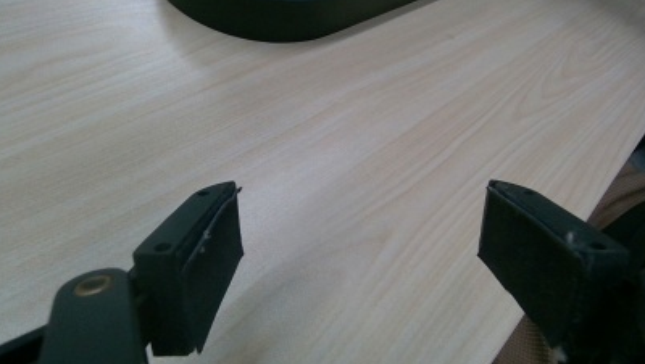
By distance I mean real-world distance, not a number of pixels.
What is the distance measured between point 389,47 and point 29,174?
0.705 feet

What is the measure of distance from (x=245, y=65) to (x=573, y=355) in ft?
0.641

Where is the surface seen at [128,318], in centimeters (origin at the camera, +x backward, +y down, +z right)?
(-5.6, 2.2, -3.1)

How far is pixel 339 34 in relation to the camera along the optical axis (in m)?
0.238

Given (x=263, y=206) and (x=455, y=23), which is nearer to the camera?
(x=263, y=206)

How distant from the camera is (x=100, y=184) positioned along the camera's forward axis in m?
0.152

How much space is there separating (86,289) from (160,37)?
0.178 meters

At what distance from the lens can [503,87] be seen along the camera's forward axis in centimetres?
25.0

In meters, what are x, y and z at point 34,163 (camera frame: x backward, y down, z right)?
(-0.151, -0.008, -0.123)

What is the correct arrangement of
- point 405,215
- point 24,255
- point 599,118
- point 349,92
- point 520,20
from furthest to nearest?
point 520,20, point 599,118, point 349,92, point 405,215, point 24,255

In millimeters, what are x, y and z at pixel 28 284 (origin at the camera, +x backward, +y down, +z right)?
(-129, 37, -108)

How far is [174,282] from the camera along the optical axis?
0.066 meters

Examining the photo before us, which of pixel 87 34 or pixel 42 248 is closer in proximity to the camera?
pixel 42 248

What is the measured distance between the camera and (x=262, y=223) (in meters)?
0.160

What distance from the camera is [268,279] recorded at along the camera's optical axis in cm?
14.8

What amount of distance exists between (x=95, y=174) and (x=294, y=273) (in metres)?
0.097

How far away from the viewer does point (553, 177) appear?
0.704 ft

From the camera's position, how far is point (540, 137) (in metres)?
0.231

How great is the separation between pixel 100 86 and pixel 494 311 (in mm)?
221

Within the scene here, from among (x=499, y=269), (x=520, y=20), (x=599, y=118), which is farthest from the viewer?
(x=520, y=20)

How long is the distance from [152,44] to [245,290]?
14.8 centimetres

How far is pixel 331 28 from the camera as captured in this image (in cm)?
23.1
